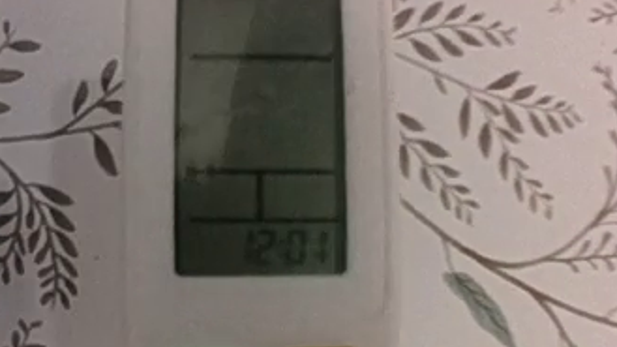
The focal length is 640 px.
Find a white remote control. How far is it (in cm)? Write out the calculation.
Position in the image: (261, 287)
Edge pixels: (126, 315), (394, 313)
Apparent size = sqrt((394 - 126)^2 + (315 - 313)^2) = 268 px
Real size: about 3.2 cm
Depth = focal length * real size / apparent size = 640 * 3.2 / 268 = 7.6 cm
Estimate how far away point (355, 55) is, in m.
0.076
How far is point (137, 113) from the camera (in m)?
0.072
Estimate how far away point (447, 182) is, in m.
0.173
